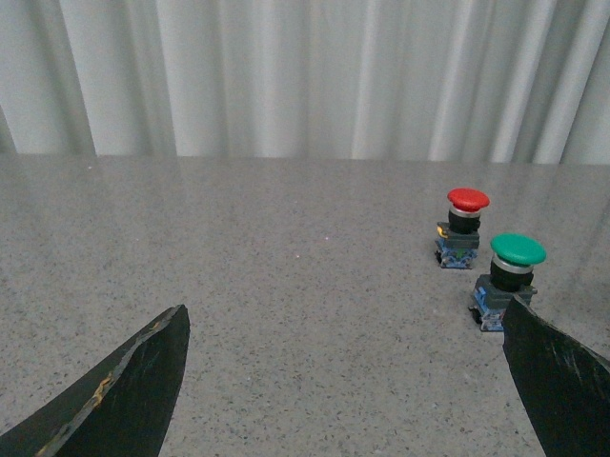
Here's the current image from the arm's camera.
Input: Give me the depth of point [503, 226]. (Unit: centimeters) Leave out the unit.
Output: 46.9
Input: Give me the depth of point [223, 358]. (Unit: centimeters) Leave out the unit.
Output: 28.0
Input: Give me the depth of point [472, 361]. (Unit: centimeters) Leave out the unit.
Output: 28.0
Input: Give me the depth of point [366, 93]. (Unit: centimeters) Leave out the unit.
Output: 63.3
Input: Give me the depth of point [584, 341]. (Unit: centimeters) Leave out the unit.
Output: 30.0
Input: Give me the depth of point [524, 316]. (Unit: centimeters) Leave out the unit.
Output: 9.2
